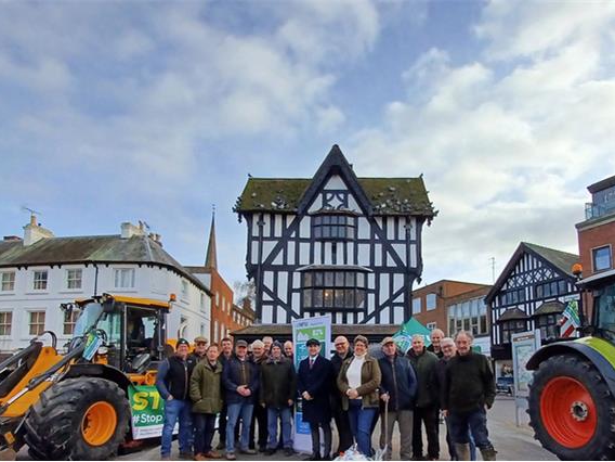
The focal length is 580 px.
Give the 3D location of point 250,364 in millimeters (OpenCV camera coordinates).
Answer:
(-839, 1989, 8663)

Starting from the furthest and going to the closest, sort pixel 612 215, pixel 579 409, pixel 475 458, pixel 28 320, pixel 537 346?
pixel 28 320 > pixel 612 215 > pixel 537 346 > pixel 475 458 > pixel 579 409

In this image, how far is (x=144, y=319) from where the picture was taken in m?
9.99

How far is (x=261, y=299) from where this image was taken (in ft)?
81.2

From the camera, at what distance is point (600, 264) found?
2488 cm

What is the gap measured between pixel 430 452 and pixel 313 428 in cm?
161

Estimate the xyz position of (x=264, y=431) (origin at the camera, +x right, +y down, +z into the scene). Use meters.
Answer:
(-0.66, 3.10, 9.01)

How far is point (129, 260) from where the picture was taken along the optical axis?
94.8ft

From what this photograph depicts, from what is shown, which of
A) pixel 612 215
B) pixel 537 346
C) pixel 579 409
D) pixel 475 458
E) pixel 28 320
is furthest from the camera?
pixel 28 320

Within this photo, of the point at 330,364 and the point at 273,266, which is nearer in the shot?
the point at 330,364

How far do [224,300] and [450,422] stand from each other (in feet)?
125

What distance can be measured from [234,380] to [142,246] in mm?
22822

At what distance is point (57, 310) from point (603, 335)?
27.1 m

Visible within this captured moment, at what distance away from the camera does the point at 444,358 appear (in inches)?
304

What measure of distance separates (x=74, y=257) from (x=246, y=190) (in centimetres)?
981

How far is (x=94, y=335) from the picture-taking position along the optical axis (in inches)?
352

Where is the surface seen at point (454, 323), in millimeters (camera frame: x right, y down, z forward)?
(11144, 7029, 43345)

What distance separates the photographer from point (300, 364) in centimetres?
821

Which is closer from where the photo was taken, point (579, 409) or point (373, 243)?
point (579, 409)

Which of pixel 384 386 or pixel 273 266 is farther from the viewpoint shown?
pixel 273 266

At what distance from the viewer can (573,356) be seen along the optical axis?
6756 millimetres

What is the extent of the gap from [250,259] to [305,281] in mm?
2574

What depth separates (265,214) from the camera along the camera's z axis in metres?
25.5
